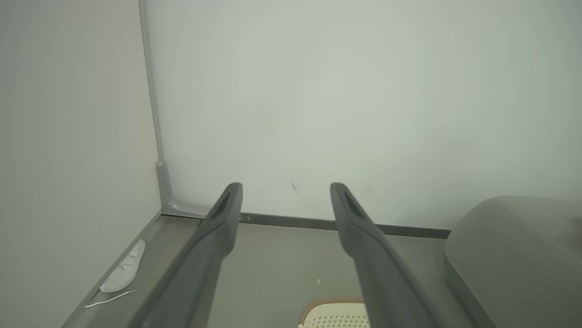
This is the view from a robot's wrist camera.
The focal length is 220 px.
Roughly how far is the basket located at (x=313, y=310) from the spot at pixel (x=87, y=231) in the actual scene?
A: 87.8 centimetres
B: 27.6 centimetres
C: 49.2 centimetres
Answer: C
Roughly how far is the spot at pixel (x=278, y=263) from the spot at pixel (x=247, y=60) in the actual scene?
A: 16.3 centimetres
B: 31.4 centimetres
C: 60.5 centimetres
D: 8.5 centimetres
Answer: C
Roughly how far is the spot at pixel (x=458, y=205) from the spot at pixel (x=399, y=193) in the actual scene?
A: 14.8 centimetres
B: 39.1 centimetres
C: 24.1 centimetres
Answer: C
Roughly how far is the spot at pixel (x=321, y=96) from the spot at pixel (x=69, y=77) in the actual scene?
A: 55.4 centimetres
B: 32.1 centimetres
C: 164.5 centimetres
D: 95.4 centimetres
Answer: A
What's nearer the camera in this picture, the spot at pixel (x=458, y=205) or the basket located at (x=313, y=310)?
A: the basket located at (x=313, y=310)
B: the spot at pixel (x=458, y=205)
Answer: A
Give me the depth of the spot at pixel (x=69, y=77).
A: 6.5 centimetres
B: 20.8 centimetres
C: 11.6 centimetres
D: 37.3 centimetres
Answer: D
Pick the nearer of the spot at pixel (x=87, y=231) and the spot at pixel (x=278, y=263).
A: the spot at pixel (x=87, y=231)
B: the spot at pixel (x=278, y=263)
Answer: A
How far into the scene is the spot at pixel (x=399, y=193), counting from the camera?
A: 19.1 centimetres
B: 38.7 centimetres
C: 9.4 centimetres
D: 78.4 centimetres
Answer: D
